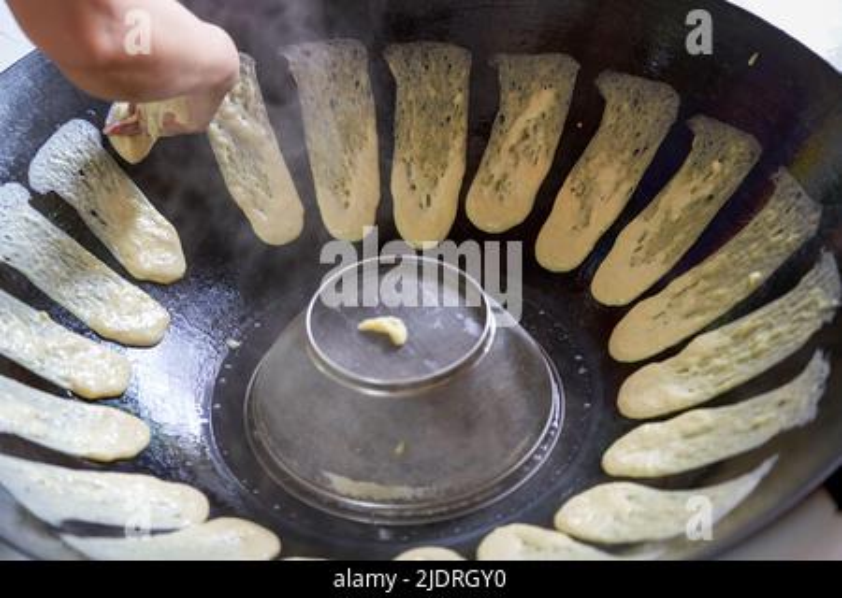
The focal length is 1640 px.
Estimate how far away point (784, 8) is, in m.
1.550
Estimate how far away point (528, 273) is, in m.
1.416
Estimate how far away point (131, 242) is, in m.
1.384
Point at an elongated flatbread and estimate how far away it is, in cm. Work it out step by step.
Location: (650, 509)
Edge pixels: (556, 526), (769, 469)
Span in the image = √((769 − 556)² + (526 − 469)²) = 220 px
Real span ≈ 15.3 cm
Depth = focal length × real span / span in the image = 1640 × 15.3 / 220 = 114.1 cm
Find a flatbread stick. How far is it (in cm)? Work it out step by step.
Location: (717, 428)
Edge pixels: (605, 469), (824, 389)
Span in the image = √((824 − 605)² + (469 − 389)²) = 233 px
Real span ≈ 16.7 cm
Depth = focal length × real span / span in the image = 1640 × 16.7 / 233 = 117.5 cm
